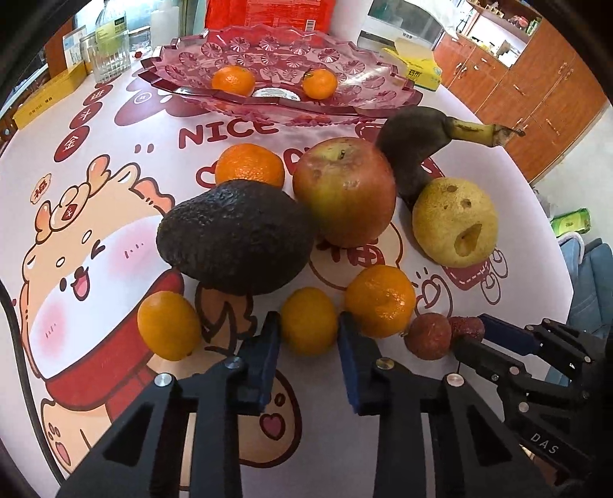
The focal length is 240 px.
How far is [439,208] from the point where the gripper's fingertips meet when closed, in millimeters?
111

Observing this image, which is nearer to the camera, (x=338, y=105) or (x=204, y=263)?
(x=204, y=263)

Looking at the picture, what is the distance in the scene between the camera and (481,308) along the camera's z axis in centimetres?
17.0

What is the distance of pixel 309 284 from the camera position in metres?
0.14

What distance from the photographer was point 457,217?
4.98 inches

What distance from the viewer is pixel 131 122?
168 mm

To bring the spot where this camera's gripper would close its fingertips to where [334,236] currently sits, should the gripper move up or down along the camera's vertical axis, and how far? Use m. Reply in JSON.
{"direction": "up", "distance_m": 0.048}

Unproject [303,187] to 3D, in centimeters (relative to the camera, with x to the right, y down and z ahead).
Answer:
(-0.1, -4.0, 12.4)

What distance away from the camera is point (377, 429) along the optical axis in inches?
4.51

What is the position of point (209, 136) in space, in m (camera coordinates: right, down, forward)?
(-0.085, -0.109, 0.176)

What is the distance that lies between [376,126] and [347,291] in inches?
8.49

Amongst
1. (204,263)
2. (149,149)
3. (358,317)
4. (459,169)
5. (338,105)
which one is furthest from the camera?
(459,169)

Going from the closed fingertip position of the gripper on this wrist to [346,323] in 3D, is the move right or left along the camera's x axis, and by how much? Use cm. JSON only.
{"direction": "right", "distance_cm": 2.0}

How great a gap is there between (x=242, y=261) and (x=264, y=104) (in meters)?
0.08

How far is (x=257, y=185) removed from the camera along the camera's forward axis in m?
0.10

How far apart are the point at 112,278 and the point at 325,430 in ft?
0.53

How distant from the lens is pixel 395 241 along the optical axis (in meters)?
0.17

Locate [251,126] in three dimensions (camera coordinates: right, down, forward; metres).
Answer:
(-0.050, -0.125, 0.192)

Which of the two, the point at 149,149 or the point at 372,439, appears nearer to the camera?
the point at 372,439

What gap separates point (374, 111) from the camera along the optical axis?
0.13 metres

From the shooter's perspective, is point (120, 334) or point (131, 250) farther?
point (131, 250)

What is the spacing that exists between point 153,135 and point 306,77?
173 millimetres

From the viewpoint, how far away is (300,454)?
0.330ft

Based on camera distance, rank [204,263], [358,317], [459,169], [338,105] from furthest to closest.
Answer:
[459,169], [338,105], [358,317], [204,263]

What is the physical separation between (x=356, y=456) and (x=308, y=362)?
0.07m

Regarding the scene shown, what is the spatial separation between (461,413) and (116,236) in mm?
203

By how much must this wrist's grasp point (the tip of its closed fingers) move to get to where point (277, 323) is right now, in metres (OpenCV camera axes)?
(-0.013, -0.005, -0.022)
